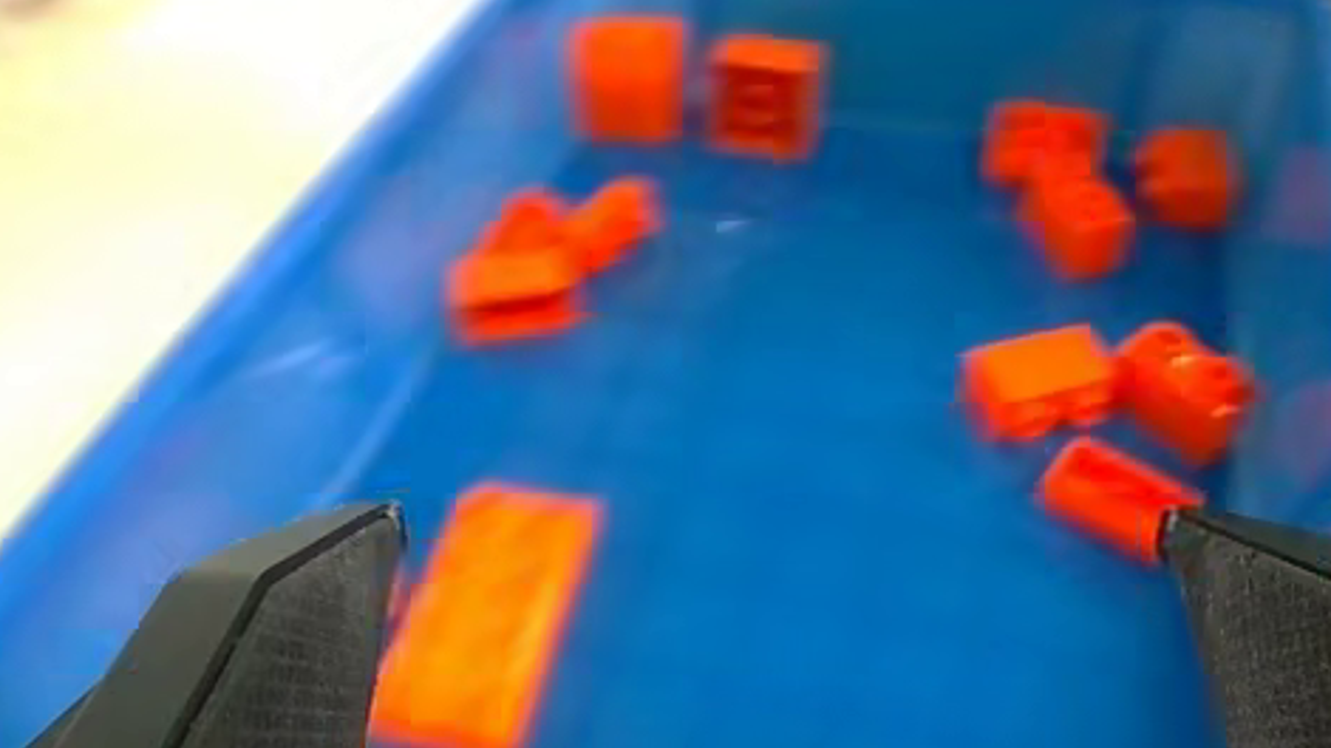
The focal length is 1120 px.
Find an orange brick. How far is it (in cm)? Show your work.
Pixel: (471, 653)
Endpoints: (418, 596), (554, 645)
Size in pixels = √((554 − 418)² + (645 − 596)²) = 145 px
Actual size ≈ 3.0 cm
Depth = focal length × actual size / size in pixels = 1120 × 3.0 / 145 = 23.2 cm
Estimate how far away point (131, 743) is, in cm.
6.3
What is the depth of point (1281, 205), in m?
0.278
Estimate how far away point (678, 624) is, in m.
0.236
